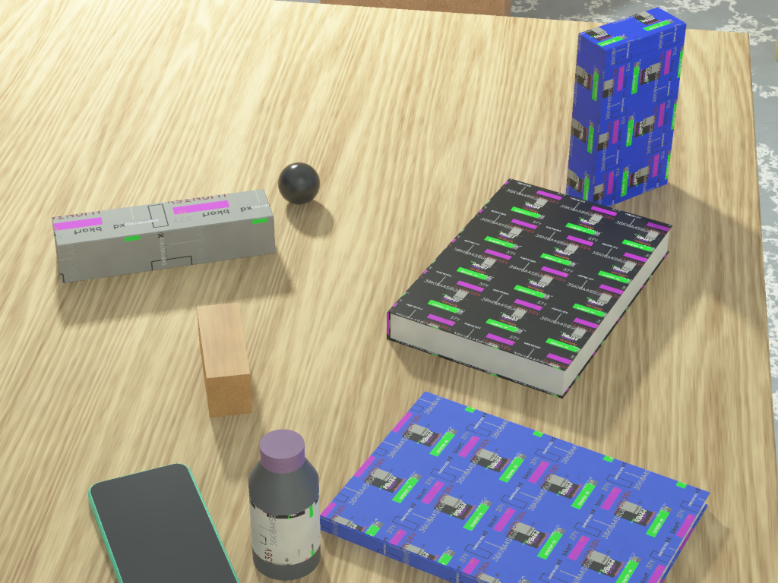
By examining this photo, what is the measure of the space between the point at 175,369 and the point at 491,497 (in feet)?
0.963

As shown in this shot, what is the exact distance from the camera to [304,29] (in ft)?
6.048

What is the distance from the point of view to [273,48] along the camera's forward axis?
5.933 feet

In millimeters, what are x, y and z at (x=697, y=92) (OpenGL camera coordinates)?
(312, 201, -1737)

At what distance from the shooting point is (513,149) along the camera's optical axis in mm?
1645

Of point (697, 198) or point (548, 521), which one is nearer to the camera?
point (548, 521)

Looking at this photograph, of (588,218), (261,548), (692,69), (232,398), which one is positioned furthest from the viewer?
(692,69)

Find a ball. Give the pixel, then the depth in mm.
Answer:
(298,183), 1540 mm

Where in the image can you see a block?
[224,360]

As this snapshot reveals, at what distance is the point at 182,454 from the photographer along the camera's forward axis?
1289 millimetres

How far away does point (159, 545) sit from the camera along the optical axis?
1.200 m

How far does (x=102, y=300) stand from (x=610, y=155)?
1.527ft

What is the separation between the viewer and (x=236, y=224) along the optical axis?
147.4 cm

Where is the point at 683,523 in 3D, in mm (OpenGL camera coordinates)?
(209, -164, -1213)

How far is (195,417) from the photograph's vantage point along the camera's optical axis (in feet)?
4.342

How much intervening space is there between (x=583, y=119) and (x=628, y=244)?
0.129 m

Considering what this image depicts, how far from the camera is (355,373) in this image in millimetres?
1369

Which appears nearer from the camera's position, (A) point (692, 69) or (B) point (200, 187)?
(B) point (200, 187)

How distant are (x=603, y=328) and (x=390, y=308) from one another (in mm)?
174
